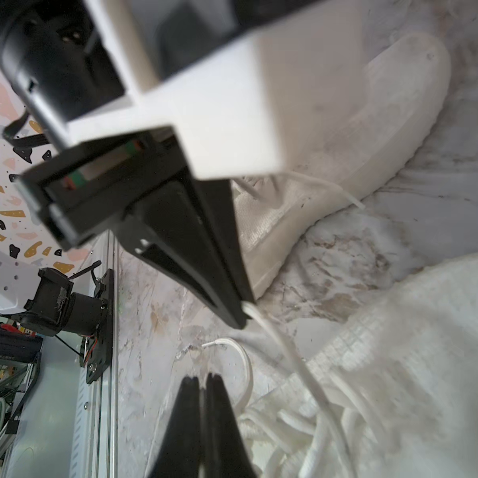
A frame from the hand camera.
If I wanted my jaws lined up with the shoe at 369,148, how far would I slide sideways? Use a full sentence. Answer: The arm's lateral step to align the jaws with the shoe at 369,148 is 4.3 inches to the right.
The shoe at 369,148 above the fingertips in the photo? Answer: Yes.
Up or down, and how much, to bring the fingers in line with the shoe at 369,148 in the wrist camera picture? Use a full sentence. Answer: Looking through the wrist camera, the vertical separation between the gripper's forward line and the shoe at 369,148 is 2.3 inches up.
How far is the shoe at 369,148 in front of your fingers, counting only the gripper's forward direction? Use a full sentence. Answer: The forward distance from the fingertips along the gripper's axis to the shoe at 369,148 is 4.8 inches.
